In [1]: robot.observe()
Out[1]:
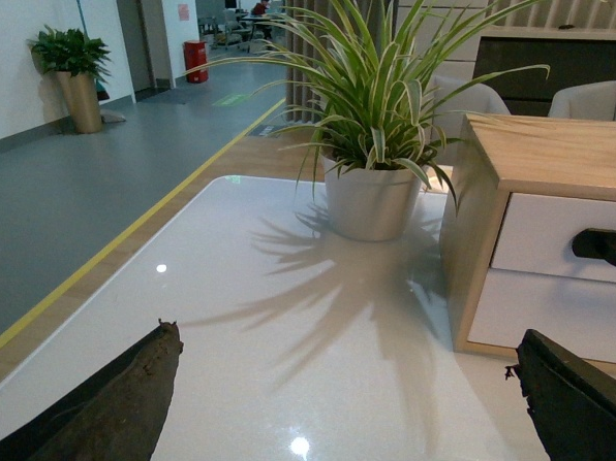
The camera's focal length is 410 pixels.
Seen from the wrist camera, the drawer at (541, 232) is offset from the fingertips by 7.8 inches right.
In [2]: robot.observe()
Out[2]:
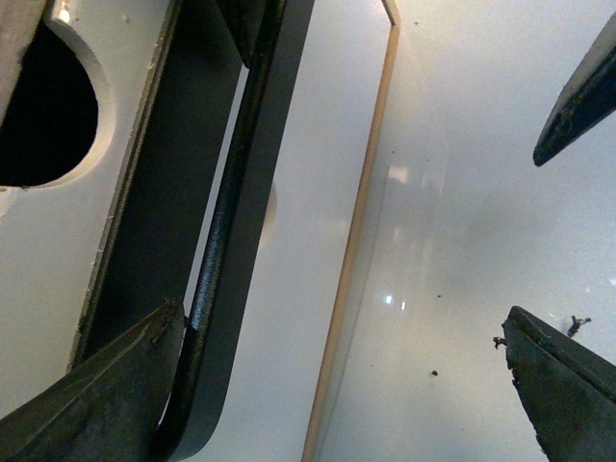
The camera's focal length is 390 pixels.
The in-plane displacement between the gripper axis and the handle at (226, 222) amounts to 1.1 inches left and 1.1 inches up.
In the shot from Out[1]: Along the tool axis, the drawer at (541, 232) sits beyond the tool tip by 9.7 inches.
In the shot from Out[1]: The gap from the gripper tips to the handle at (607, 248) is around 13.4 inches.
